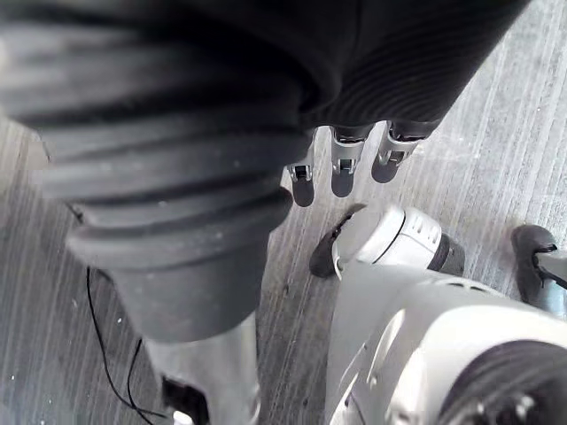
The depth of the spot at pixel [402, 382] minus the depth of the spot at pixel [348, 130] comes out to -3.8 cm.
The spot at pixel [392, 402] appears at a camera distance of 10.0 cm.
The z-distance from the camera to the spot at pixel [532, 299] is 55.0 cm.
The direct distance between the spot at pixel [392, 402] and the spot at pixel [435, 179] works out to 56.6 cm.
